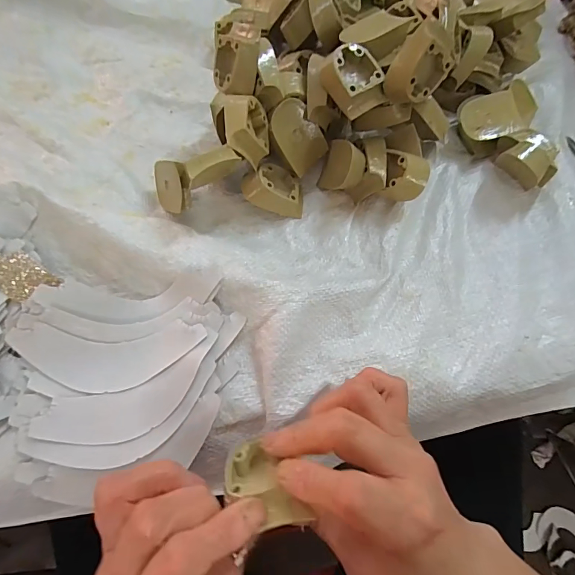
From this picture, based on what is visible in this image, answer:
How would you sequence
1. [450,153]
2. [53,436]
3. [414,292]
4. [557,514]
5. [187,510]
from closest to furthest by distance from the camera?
[187,510] < [53,436] < [414,292] < [450,153] < [557,514]

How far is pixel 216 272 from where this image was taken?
0.295m

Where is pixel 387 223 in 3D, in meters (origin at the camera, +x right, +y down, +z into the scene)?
(0.088, -0.056, 0.345)

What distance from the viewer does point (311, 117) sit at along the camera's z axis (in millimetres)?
328

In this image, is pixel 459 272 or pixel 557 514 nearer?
pixel 459 272

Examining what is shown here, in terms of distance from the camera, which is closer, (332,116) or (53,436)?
(53,436)

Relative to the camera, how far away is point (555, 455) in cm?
93.6

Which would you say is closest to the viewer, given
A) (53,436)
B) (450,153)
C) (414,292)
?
(53,436)

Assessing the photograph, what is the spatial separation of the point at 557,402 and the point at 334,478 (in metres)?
0.269

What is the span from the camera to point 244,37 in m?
0.304

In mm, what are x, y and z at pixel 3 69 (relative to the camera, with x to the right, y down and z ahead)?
(-297, -228, 407)

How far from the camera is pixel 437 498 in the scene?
172 millimetres

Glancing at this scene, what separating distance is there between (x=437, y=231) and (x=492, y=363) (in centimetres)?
11.9

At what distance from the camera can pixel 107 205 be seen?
1.065 feet

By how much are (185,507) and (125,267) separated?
0.196m

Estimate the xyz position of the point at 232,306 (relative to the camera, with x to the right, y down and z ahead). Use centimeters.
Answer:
(-4.2, 1.5, 29.9)

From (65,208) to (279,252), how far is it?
0.172m

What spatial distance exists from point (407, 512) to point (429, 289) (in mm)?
199

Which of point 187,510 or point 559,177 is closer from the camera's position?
point 187,510

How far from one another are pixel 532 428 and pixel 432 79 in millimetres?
971

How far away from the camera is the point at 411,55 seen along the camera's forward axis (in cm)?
28.7

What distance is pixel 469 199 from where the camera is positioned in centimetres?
36.3

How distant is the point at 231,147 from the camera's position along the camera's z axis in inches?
11.65
